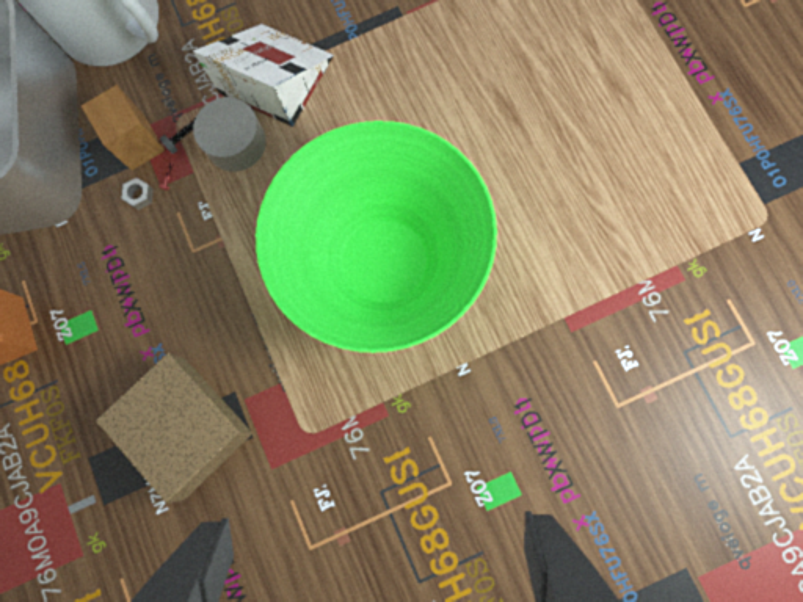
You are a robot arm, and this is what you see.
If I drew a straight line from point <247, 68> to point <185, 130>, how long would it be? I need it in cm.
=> 7.8
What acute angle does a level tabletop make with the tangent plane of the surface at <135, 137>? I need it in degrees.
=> 89
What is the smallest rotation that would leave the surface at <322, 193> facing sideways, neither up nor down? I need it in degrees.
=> 33
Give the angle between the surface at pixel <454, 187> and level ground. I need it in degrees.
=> 57
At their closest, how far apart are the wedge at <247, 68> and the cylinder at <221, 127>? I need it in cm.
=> 0.7
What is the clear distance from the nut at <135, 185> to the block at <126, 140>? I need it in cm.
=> 1.3
